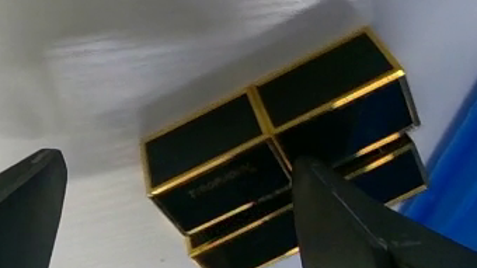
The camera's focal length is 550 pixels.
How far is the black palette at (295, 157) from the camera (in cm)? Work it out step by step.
Physical span ≈ 7.2 cm
Opposite edges: (171, 221), (411, 99)
Span in pixels = √((411 - 171)² + (221 - 99)²) = 269 px
Distance from the camera = focal length × physical span / span in pixels = 550 × 7.2 / 269 = 14.7 cm
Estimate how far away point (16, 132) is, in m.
0.152
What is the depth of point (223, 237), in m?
0.163
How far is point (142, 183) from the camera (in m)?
0.173
